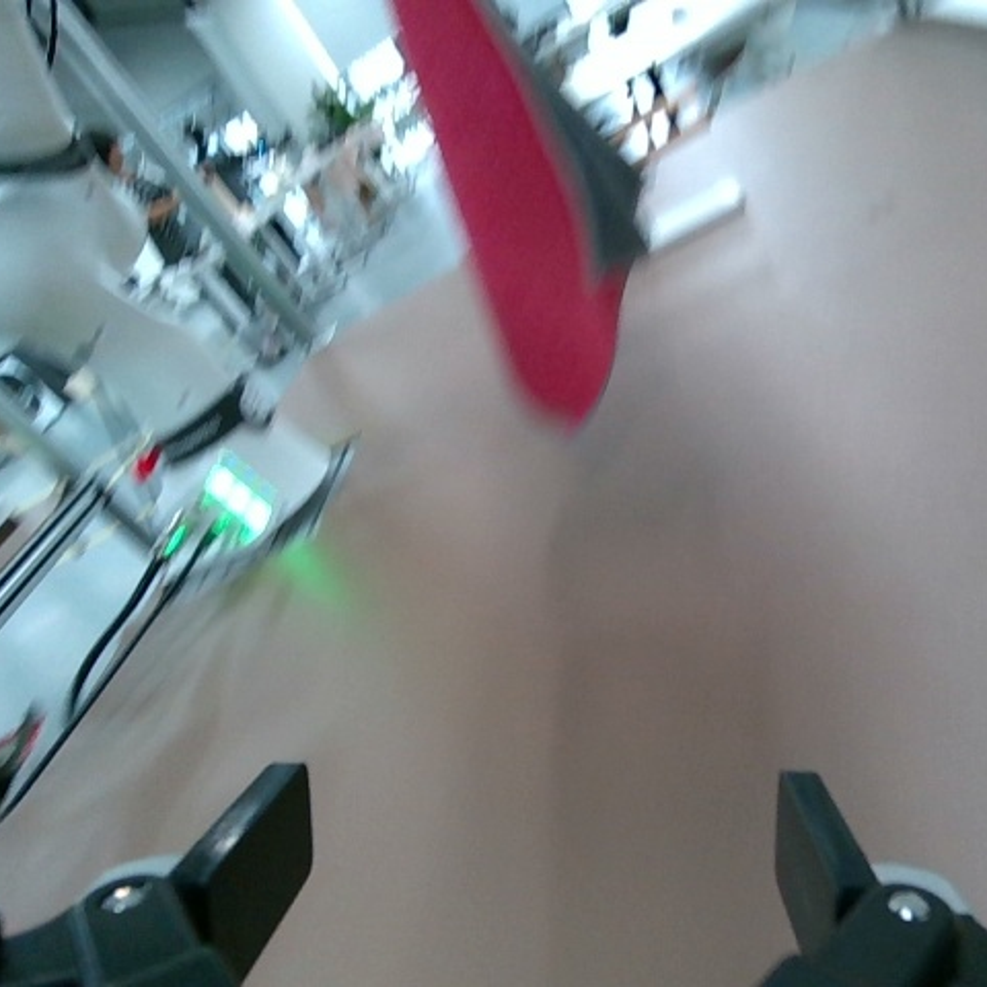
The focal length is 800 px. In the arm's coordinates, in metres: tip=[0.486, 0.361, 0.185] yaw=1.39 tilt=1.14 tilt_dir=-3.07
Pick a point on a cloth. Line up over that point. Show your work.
Cloth: pixel (527, 229)
Where the gripper would land: below the picture
Gap right in the picture ≈ 0.000 m
Gap up in the picture ≈ 0.260 m
Picture right, in the arm's axes = (cos(yaw), sin(yaw)) = (cos(1.39), sin(1.39)) = (0.180, 0.984)
Picture up, in the arm's axes = (-sin(yaw), cos(yaw)) = (-0.984, 0.180)
Move = gap right × picture right + gap up × picture up = 0.000 × (0.180, 0.984) + 0.260 × (-0.984, 0.180) = (-0.256, 0.047) m
Target = tip + move = (0.486, 0.361) + (-0.256, 0.047) = (0.230, 0.408) m
Distance to move = √((-0.256)² + 0.047²) = 0.260 m
Lined up to begin with (within 0.02 m)? 0.260 ≥ 0.02, so no
